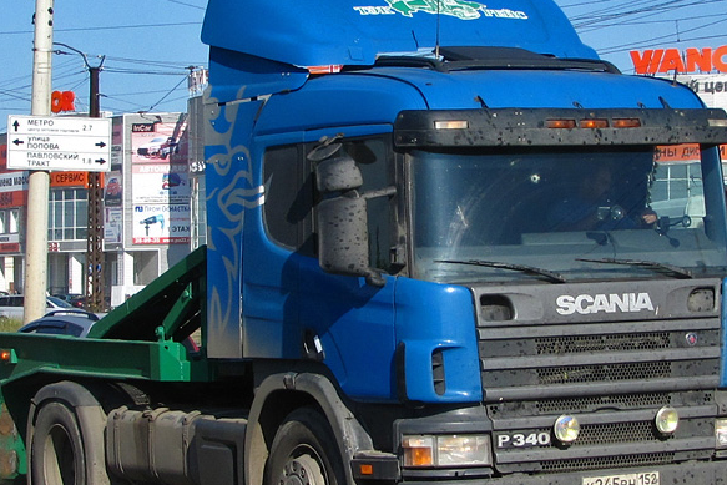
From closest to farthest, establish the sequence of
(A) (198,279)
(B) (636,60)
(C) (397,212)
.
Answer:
1. (C) (397,212)
2. (A) (198,279)
3. (B) (636,60)

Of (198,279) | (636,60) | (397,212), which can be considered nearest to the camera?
(397,212)

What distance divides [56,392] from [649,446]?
4450 millimetres

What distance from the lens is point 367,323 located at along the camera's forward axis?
27.2 ft

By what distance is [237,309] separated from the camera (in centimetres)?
953

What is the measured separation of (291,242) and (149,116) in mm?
58716

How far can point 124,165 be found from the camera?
66919mm

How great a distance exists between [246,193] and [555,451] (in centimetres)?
253

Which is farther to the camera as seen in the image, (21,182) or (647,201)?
(21,182)

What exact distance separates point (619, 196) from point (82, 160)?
15.8 meters

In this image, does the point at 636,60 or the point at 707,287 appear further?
the point at 636,60

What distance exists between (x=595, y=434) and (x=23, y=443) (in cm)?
488

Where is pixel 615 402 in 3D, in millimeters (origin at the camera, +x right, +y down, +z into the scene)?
(1333, 846, 8445)

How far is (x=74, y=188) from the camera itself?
72941 mm

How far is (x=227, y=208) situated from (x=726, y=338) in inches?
121

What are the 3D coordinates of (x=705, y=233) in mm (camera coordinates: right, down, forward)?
(1905, -52, 8904)

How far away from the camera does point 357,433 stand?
8407 millimetres

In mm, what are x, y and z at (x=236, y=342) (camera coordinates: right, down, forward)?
(-781, 613, 9547)

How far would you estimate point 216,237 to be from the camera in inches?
387

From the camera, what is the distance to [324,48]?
954 cm

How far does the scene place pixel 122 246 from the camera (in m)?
67.3

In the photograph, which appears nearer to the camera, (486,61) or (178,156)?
(486,61)

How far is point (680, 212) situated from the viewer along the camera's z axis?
8.83m
